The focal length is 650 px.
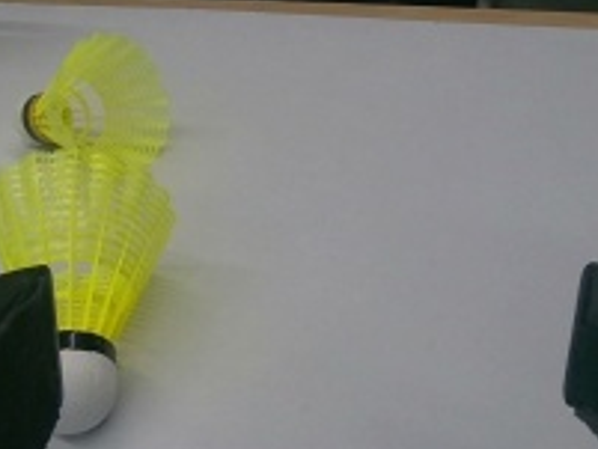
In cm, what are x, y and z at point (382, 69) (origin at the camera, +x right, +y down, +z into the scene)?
(4.9, -9.3, 39.8)

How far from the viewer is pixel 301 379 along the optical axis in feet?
0.643

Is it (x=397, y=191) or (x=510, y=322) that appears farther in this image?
(x=397, y=191)

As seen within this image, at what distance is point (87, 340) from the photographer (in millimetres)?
177

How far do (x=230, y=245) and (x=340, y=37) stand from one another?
243mm

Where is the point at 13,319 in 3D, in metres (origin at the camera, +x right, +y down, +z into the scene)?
(-0.035, 0.012, 0.076)

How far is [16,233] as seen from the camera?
0.195 m

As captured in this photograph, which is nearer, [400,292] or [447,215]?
[400,292]

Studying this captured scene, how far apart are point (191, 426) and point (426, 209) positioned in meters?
0.136

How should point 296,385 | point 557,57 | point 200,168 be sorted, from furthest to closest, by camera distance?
point 557,57 → point 200,168 → point 296,385

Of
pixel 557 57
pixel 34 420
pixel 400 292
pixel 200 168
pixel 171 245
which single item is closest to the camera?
pixel 34 420

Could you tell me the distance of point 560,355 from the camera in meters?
0.200

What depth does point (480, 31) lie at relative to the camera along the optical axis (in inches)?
17.39

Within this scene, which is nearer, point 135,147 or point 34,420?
point 34,420

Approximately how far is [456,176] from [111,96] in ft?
0.554

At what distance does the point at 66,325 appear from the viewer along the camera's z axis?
0.179 m

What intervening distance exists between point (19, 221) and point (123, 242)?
3.3 cm

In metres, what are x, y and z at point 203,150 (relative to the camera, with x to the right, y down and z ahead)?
(-0.048, -0.037, 0.324)

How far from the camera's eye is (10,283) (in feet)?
0.277

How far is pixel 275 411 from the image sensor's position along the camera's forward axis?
0.186 metres

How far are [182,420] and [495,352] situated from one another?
0.098 meters

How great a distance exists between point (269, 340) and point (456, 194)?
11.3 cm

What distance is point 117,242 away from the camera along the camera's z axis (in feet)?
0.655
